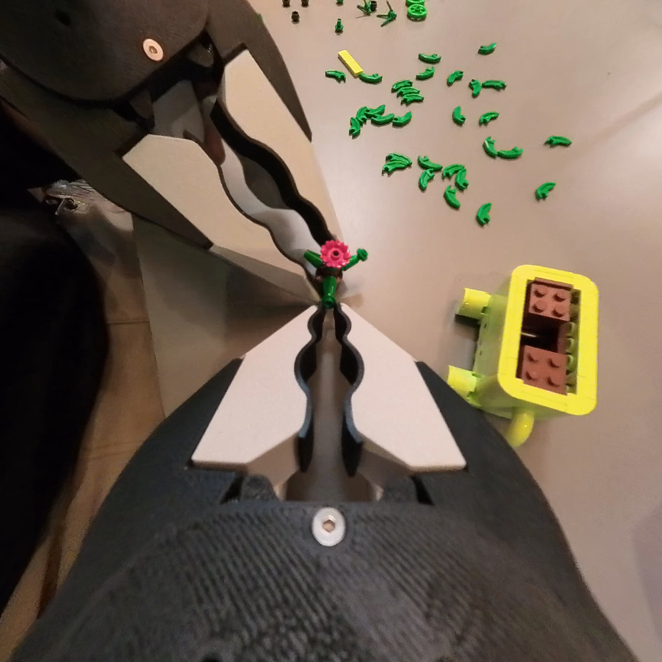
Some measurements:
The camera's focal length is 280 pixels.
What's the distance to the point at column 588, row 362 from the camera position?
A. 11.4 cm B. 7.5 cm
A.
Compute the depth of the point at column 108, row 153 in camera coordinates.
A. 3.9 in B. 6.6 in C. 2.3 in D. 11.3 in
A.
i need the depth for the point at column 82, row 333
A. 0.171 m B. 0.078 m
A.
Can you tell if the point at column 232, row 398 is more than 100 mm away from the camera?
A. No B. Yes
A.
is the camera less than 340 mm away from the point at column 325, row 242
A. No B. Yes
B.
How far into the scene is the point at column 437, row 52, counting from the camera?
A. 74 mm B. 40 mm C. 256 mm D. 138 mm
C.
